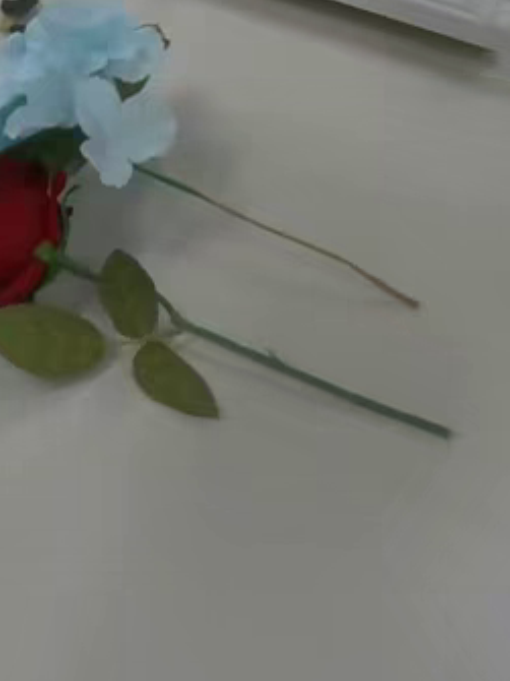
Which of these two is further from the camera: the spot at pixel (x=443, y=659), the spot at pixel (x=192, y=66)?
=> The spot at pixel (x=192, y=66).
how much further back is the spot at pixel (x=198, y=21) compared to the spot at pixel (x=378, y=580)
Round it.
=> ~27cm.
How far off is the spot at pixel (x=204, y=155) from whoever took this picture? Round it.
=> ~57cm.
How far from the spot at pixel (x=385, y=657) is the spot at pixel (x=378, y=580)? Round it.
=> ~4cm.
